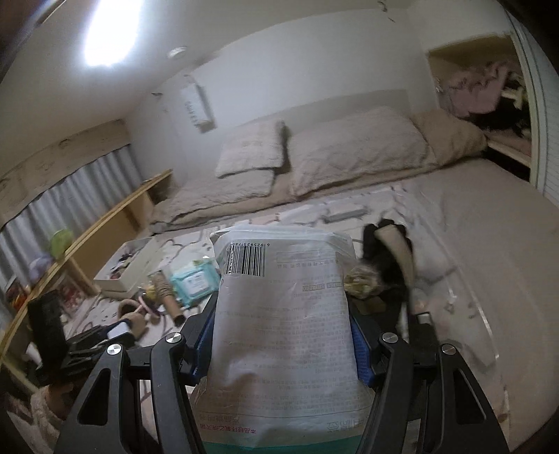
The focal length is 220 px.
Query: Looking at this photo, what's the depth of the surface at (417, 148)? [metres] No need to be exact.
Result: 0.74
Query: Guess how far the white tray at (129, 265) is from the lens. [metres] No need to be exact.
Result: 0.73
Query: How much distance separates the camera from the white printed pouch at (280, 314)? [metres] No need to be exact.
Result: 0.11
Query: What's the range from the camera to the surface at (248, 323)? [metres] No need to be exact.
Result: 0.10
Query: How far does the camera sit from the surface at (129, 222)? [metres] No need to be exact.
Result: 1.29
Query: Guess how far the surface at (360, 149) is from the lens. [metres] No need to be exact.
Result: 0.85
